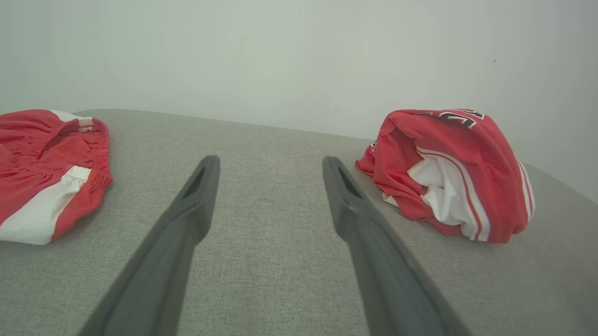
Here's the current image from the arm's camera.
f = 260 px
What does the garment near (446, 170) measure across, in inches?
Something like 7.2 inches.

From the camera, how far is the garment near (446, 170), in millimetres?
About 282 millimetres from the camera.

